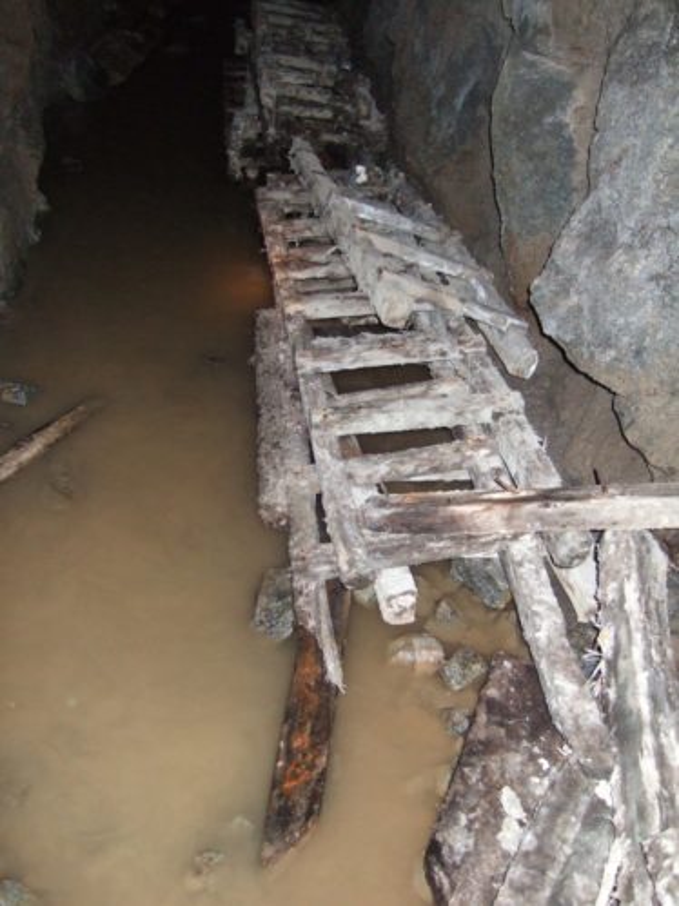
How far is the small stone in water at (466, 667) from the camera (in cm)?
292.2
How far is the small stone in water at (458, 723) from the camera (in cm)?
277.5
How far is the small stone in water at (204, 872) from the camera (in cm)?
238.3
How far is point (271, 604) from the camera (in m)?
3.156
